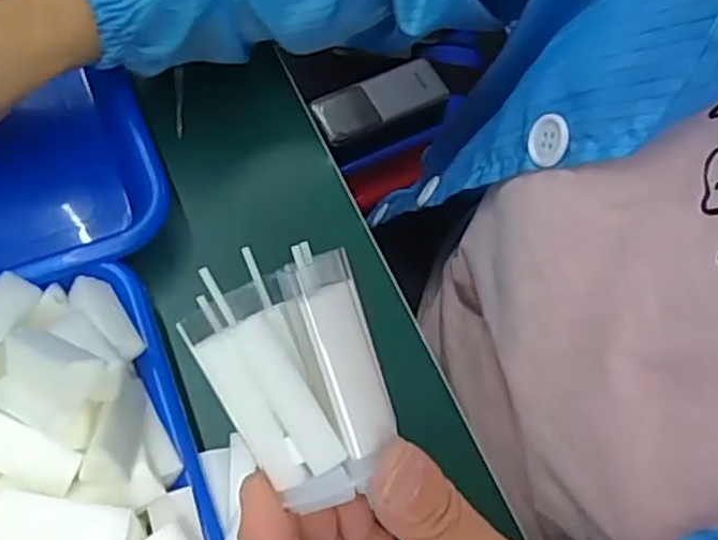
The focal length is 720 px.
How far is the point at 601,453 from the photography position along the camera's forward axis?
267mm

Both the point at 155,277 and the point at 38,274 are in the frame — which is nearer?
the point at 38,274

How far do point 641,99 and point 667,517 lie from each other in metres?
0.14

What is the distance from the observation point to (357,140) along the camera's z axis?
0.65 metres

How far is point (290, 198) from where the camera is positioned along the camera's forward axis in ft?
1.24

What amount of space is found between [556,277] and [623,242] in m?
0.03

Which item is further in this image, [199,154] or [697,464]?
[199,154]

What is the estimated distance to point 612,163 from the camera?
25.6 cm

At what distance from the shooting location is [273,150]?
0.38 meters

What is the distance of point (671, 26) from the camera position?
23.4cm

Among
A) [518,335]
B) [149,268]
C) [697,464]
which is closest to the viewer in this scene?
[697,464]

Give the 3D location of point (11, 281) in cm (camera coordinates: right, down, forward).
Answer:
(-15.0, 0.5, 30.0)

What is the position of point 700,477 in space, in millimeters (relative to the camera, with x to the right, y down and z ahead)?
(105, 64, 235)

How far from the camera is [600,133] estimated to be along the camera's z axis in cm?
26.0

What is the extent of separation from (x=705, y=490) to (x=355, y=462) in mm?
116

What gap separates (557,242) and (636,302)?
38 mm

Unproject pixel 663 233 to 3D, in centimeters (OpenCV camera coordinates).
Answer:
(10.0, -1.2, 24.5)

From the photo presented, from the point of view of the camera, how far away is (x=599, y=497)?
0.27 m

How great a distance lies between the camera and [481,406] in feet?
1.23

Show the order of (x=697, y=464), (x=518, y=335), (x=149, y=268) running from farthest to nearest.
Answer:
(x=149, y=268) > (x=518, y=335) > (x=697, y=464)

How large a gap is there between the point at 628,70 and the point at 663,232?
2.21 inches

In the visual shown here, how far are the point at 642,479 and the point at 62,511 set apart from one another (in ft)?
0.65

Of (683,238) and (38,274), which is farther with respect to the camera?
(38,274)
